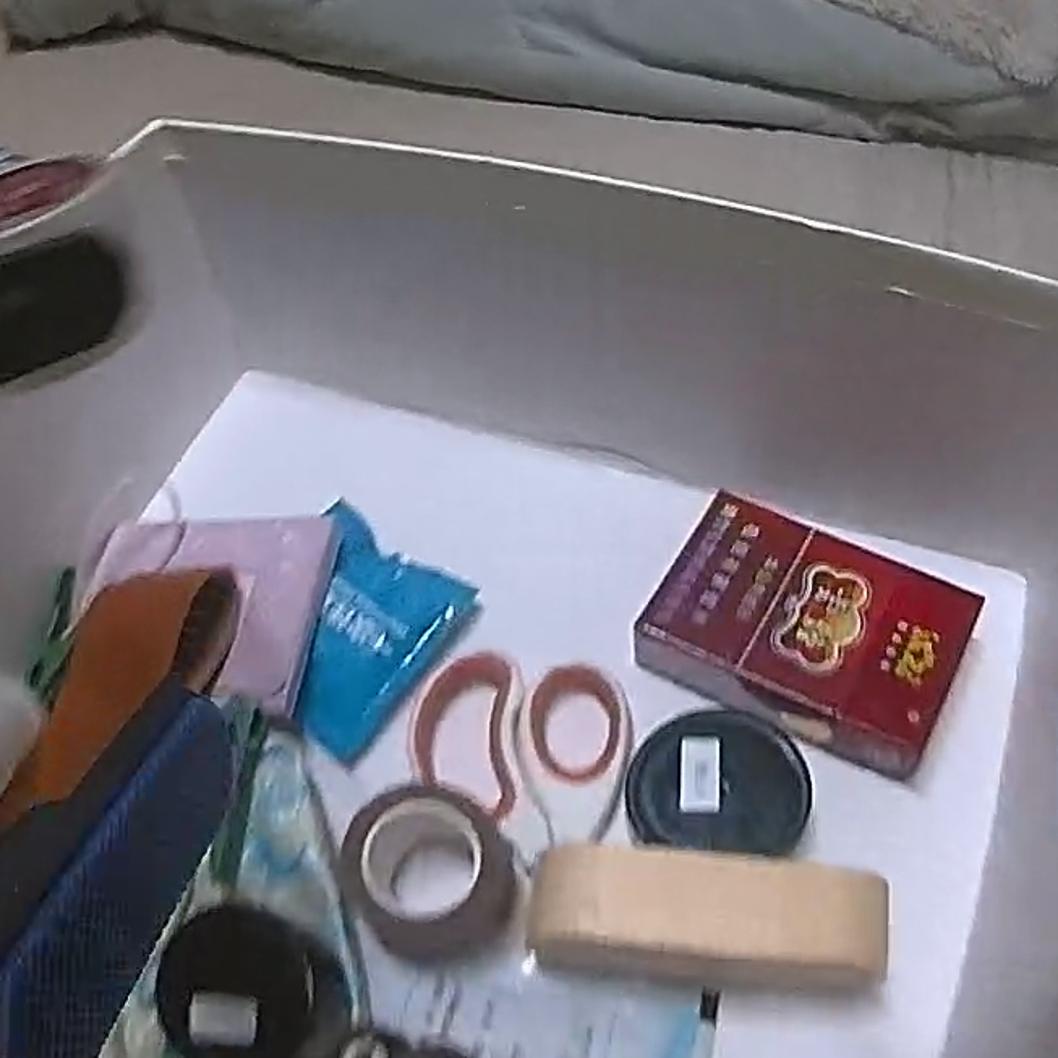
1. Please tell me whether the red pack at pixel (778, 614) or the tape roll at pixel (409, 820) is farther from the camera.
red pack
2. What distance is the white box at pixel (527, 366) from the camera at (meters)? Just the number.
0.317
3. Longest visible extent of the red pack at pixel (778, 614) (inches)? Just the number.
3.4
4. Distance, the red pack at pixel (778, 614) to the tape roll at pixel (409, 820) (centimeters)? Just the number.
11.5
